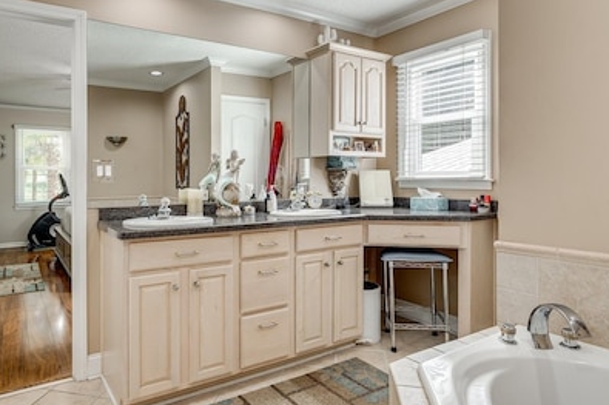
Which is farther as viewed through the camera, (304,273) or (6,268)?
(6,268)

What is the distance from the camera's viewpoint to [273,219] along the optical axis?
2431 millimetres

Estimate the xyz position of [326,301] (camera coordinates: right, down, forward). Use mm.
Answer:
(100, 608, 2622)

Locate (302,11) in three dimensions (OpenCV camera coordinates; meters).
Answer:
(-0.04, -1.48, 3.07)

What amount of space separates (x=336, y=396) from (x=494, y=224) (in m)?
1.53

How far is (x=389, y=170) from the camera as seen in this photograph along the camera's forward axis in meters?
3.63

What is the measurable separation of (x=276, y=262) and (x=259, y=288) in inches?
7.0

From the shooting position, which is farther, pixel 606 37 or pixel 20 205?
pixel 20 205

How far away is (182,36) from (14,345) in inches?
94.5

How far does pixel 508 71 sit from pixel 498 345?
120 cm

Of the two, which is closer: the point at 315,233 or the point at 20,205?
the point at 315,233

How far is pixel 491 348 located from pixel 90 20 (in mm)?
2494

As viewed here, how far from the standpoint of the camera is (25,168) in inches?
229

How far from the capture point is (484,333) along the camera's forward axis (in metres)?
1.76

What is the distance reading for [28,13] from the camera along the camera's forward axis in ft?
6.20

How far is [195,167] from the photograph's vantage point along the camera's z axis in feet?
8.71

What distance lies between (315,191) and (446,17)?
64.0 inches

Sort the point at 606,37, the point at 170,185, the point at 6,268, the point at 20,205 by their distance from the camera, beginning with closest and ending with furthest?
1. the point at 606,37
2. the point at 170,185
3. the point at 6,268
4. the point at 20,205

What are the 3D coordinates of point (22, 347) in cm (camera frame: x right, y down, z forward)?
(-193, 99, 250)

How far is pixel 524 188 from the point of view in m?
2.01

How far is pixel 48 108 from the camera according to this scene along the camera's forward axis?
580 cm

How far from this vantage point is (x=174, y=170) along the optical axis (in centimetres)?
262

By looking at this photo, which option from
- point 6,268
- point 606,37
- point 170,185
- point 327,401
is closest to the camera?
point 606,37
